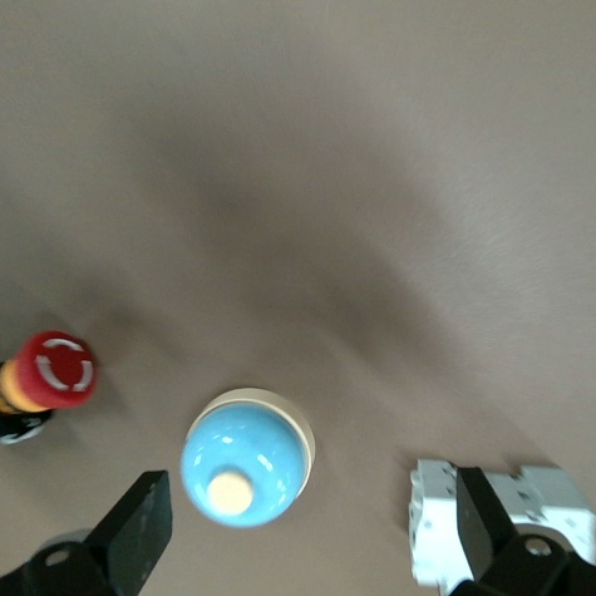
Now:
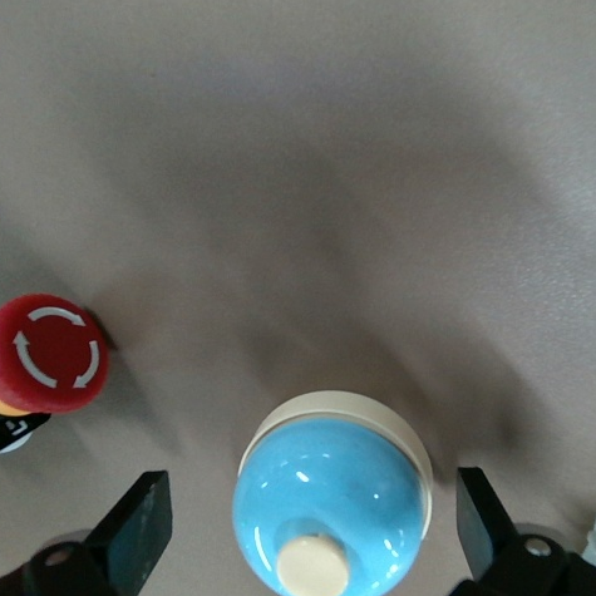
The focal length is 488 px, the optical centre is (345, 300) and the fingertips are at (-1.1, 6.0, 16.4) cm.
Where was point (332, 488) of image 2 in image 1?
[244, 446]
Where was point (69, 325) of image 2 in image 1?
[70, 350]
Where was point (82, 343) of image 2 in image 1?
[78, 362]
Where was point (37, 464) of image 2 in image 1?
[39, 451]
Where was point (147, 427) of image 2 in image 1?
[122, 419]
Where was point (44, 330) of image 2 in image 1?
[54, 353]
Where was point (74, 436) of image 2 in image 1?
[67, 428]
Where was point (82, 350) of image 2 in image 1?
[78, 367]
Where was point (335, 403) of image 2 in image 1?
[249, 395]
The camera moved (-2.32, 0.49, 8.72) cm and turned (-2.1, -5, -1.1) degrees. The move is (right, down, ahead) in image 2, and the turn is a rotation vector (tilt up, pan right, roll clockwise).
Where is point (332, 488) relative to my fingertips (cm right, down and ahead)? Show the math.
In image 1: (244, 446)
Lens distortion: small
Without the rotation = (244, 446) rotated by (2.1, 5, 1.1) degrees = (286, 423)
Shift in y = 423 - 488 = -65 px
Pixels from centre = 423 - 300 = 123 px
Depth = (focal length × move down - pixels from centre × move ahead) / shift = (488 × 0.49 - 123 × 8.72) / (-65) = (239.12 - 1072.56) / (-65) = -833.44 / (-65) = 12.8 cm
Right of the camera = (x - centre x) × depth / focal length = (332 - 345) × 12.8 / 488 = -0.3 cm
Down from the camera = (y - centre y) × depth / focal length = (488 - 300) × 12.8 / 488 = 4.9 cm
From the fingertips = (right, down, depth) - fingertips = (-0.3, 4.9, 12.8) - (-1.1, 6.0, 16.4) = (0.8, -1.1, -3.6) cm
Between the fingers? maybe
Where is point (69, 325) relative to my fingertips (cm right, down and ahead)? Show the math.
In image 1: (70, 350)
Lens distortion: small
Without the rotation = (70, 350) rotated by (2.1, 5, 1.1) degrees = (124, 326)
Shift in x = 124 - 69 = 55 px
Pixels from centre = 124 - 345 = -221 px
Depth = (focal length × move right - pixels from centre × move ahead) / shift = (488 × (-2.32) - (-221) × 8.72) / 55 = (-1132.16 - (-1927.12)) / 55 = 794.96 / 55 = 14.5 cm
Right of the camera = (x - centre x) × depth / focal length = (69 - 345) × 14.5 / 488 = -8.2 cm
Down from the camera = (y - centre y) × depth / focal length = (325 - 300) × 14.5 / 488 = 0.7 cm
From the fingertips = (right, down, depth) - fingertips = (-8.2, 0.7, 14.5) - (-1.1, 6.0, 16.4) = (-7.1, -5.3, -1.9) cm
Between the fingers? no
